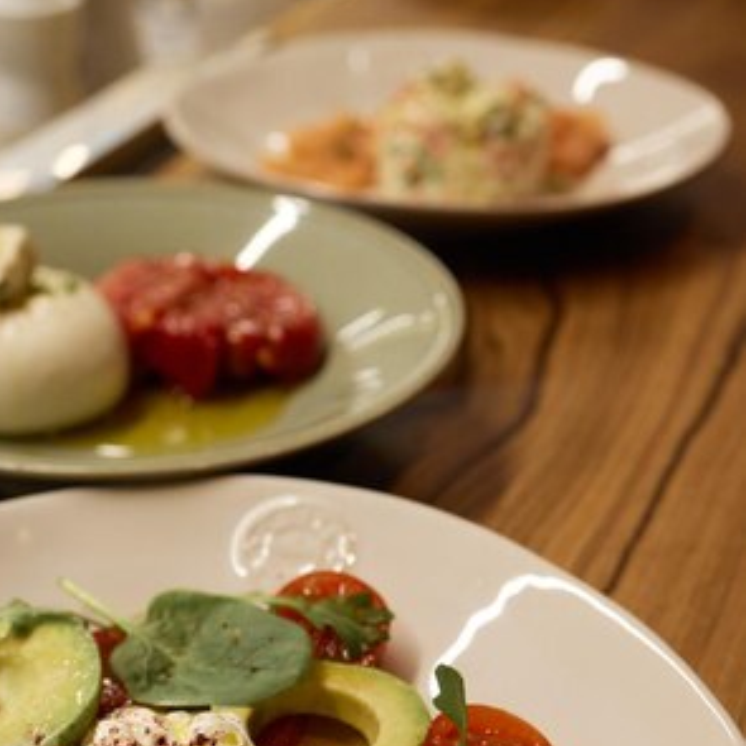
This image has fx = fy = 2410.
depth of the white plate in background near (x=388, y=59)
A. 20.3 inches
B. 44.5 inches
B

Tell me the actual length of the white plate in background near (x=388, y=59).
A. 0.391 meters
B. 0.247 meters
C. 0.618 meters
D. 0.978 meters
B

